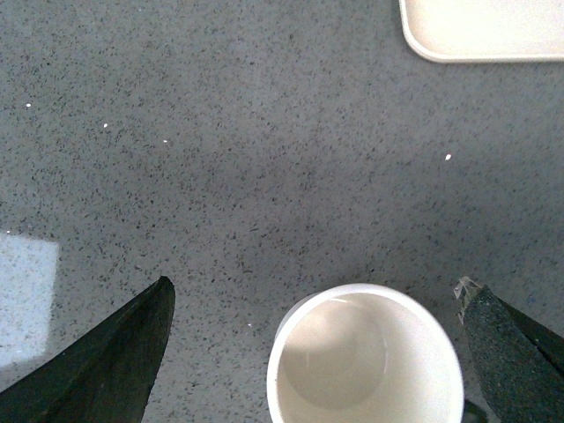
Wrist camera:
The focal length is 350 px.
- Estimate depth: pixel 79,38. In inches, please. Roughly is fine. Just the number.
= 12
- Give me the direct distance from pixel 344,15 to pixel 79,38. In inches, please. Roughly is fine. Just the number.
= 9
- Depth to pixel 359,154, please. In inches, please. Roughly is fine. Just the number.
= 11
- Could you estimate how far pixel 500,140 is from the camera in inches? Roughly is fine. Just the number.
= 11
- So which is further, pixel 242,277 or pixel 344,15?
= pixel 344,15
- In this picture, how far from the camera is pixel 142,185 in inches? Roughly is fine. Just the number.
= 10
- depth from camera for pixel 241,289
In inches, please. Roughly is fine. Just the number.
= 10
